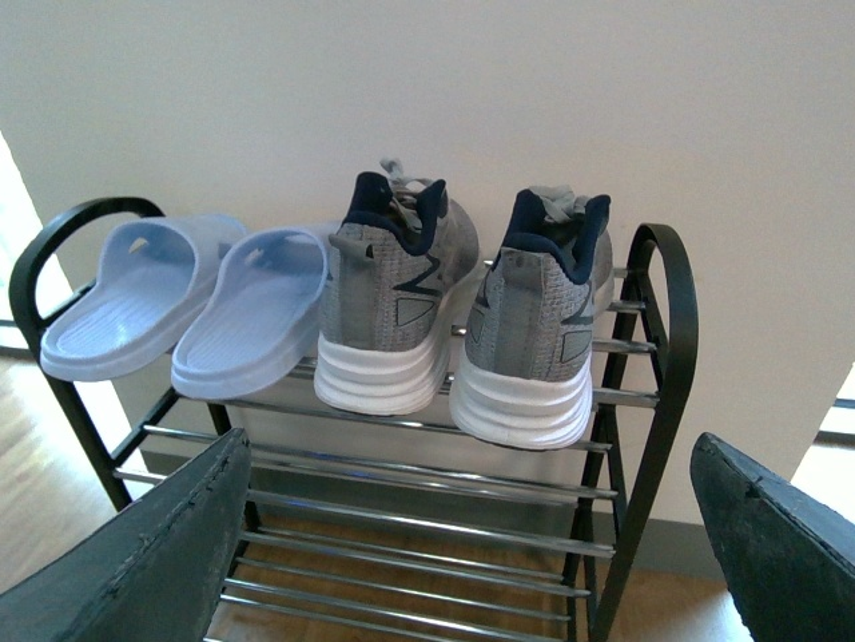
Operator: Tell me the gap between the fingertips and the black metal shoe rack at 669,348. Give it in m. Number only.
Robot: 0.220
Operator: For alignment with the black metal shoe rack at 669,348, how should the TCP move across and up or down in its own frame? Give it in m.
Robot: 0.121 right, 0.082 down
